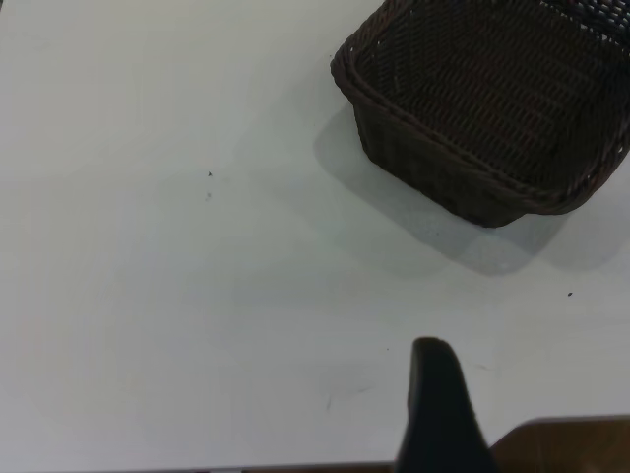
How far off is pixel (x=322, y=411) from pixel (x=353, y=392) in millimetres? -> Somewhere around 25 mm.
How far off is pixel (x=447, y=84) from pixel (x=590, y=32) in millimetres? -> Somewhere around 143 mm.
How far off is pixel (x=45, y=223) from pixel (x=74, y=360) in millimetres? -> Somewhere around 118 mm.
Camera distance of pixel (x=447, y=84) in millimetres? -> 535 mm, roughly.
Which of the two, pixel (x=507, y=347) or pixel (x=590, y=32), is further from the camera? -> Looks like pixel (x=590, y=32).
